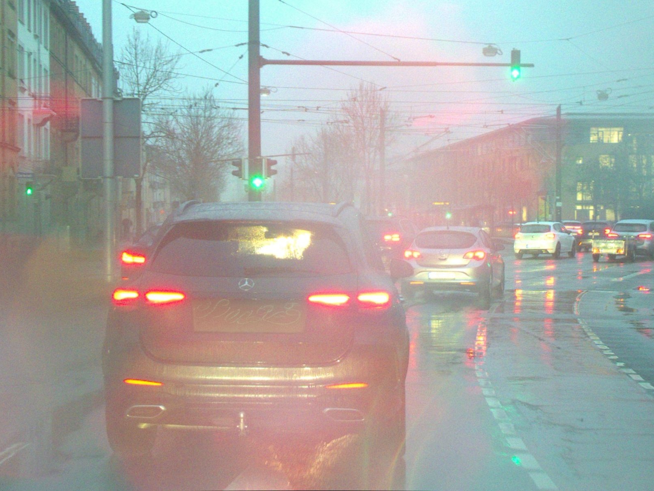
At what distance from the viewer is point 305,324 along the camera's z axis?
7.71 meters

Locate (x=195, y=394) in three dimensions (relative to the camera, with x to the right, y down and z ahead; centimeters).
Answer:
(-72, 81, 764)

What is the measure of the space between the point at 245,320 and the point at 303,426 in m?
0.65

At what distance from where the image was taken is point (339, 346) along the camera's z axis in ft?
25.2

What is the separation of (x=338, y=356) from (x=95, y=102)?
2132cm

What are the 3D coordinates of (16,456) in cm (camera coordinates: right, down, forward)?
(-169, 114, 760)

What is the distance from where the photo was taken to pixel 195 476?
300 inches

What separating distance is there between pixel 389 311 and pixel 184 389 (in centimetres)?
121

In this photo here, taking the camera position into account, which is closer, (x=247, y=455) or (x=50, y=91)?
(x=247, y=455)

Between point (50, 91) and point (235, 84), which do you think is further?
point (50, 91)

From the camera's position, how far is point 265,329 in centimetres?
771

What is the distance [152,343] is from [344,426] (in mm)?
1157

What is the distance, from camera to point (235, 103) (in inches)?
303

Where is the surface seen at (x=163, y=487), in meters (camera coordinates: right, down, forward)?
(-0.89, 1.31, 7.63)

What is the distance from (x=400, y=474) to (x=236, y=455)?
35.7 inches

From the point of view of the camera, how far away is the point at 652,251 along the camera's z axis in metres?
52.3

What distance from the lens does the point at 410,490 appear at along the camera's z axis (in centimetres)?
771

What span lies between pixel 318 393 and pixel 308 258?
0.74 metres

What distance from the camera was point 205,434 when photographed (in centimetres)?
764

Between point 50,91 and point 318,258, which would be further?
point 50,91

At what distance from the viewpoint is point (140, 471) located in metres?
7.69
